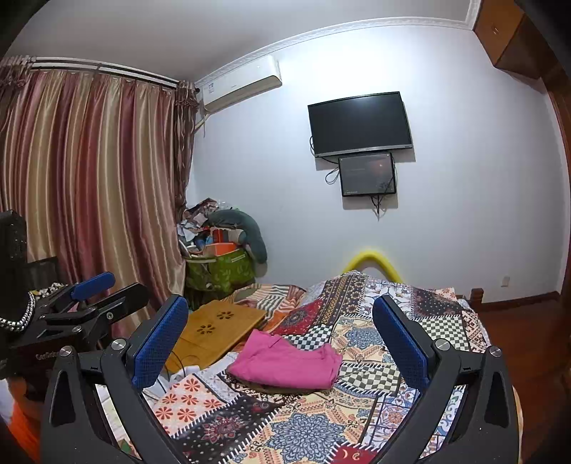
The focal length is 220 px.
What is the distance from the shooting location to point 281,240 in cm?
186.4

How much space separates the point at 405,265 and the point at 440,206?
51.2cm

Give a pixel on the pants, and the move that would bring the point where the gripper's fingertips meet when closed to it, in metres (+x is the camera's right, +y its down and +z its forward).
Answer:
[285,364], offset (0.015, 0.265, 0.331)

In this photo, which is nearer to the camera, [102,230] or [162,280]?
[102,230]

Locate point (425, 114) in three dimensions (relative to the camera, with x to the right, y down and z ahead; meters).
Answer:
(1.050, -0.882, 1.144)

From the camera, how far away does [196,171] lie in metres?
2.183

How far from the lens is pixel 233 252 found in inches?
69.65

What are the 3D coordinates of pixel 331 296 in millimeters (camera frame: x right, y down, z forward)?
(208, 237, 841)

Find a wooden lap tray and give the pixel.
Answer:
(217, 332)

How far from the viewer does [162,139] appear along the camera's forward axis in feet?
5.806

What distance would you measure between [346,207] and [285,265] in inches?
28.03

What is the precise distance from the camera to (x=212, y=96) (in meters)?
1.787

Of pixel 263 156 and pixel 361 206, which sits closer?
pixel 361 206

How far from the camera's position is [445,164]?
116.3 centimetres

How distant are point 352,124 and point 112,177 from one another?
184.9 centimetres

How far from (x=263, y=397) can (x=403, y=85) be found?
1927 mm

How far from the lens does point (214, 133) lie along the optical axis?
201.3 centimetres

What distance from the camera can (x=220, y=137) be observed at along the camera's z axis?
198.1 centimetres

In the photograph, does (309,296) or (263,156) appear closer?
(309,296)
